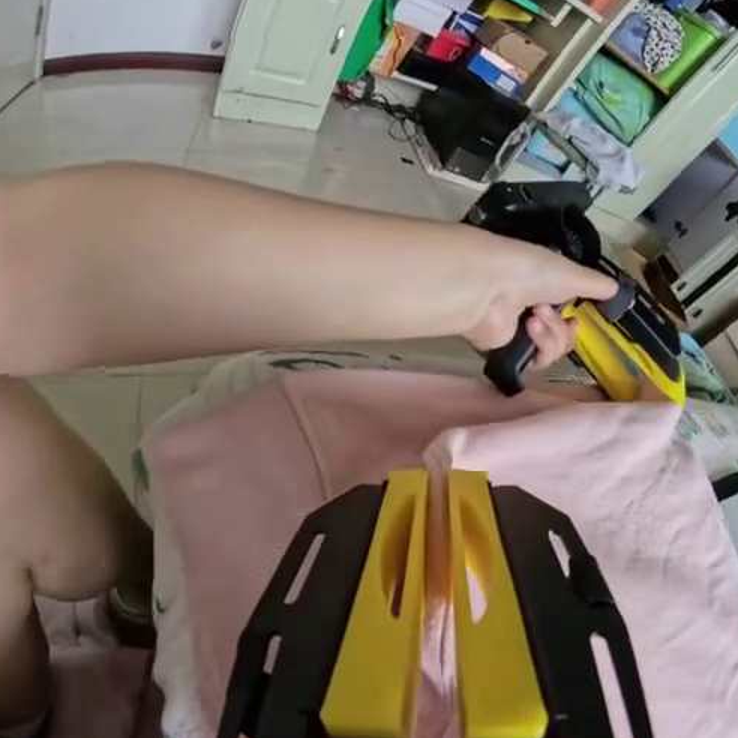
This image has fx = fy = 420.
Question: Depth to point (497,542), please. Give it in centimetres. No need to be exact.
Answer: about 8 cm

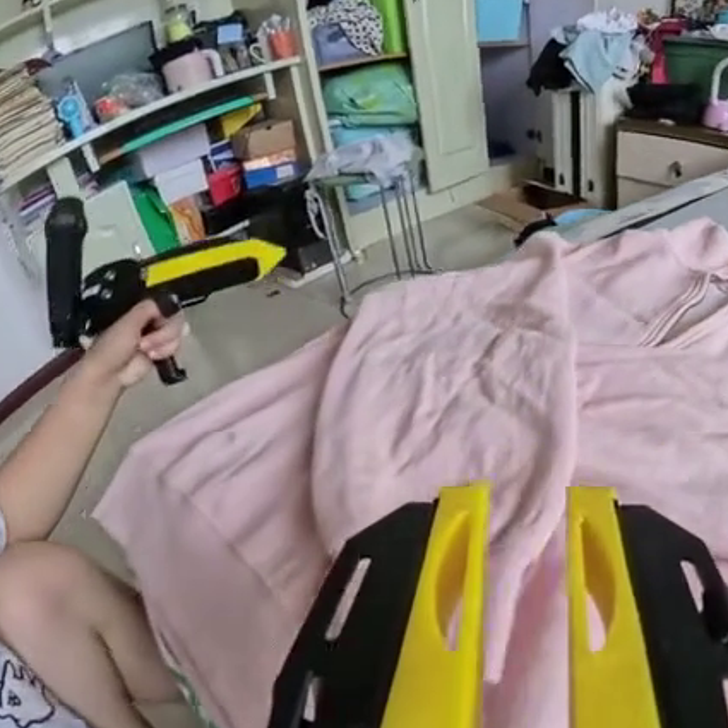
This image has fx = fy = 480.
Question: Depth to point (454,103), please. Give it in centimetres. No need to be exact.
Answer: about 245 cm

